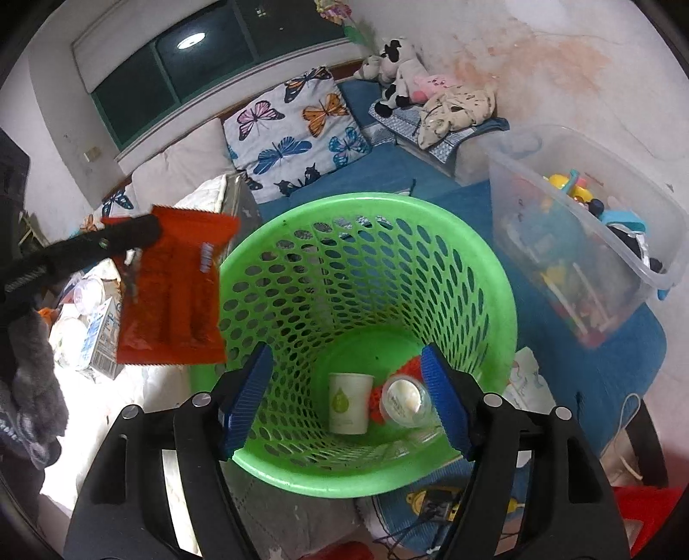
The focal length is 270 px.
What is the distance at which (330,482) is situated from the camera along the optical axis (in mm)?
117

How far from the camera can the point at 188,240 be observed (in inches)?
5.77

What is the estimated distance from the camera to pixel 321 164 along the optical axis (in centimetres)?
105.9

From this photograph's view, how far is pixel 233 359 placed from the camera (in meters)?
0.235

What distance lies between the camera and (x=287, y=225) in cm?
27.9

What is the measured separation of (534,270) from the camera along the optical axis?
431mm

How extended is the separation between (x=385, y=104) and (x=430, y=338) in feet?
3.428

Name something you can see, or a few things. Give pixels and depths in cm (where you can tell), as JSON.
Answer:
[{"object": "red wrapper", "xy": [172, 293], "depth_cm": 14.7}, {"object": "white paper cup", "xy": [350, 403], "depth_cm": 31.5}, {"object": "butterfly-print pillow", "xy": [297, 138], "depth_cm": 99.4}, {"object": "green basket", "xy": [495, 301], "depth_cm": 16.7}, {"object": "clear domed lid", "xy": [405, 401]}, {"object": "clear plastic bin", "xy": [603, 241]}]

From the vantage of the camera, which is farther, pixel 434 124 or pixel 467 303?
pixel 434 124

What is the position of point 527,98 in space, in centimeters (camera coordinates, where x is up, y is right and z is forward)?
(50.5, 51.3, 48.7)

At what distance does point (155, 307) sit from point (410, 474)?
18.4cm

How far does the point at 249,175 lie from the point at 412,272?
98.7cm

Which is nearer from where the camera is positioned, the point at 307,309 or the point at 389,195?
the point at 389,195

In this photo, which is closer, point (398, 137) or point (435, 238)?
point (435, 238)

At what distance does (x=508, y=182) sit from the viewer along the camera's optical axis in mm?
398

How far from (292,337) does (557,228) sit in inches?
17.48

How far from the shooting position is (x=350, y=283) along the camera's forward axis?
1.158ft

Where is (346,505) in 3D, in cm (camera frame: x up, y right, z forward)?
(-34.8, 0.1, 29.5)
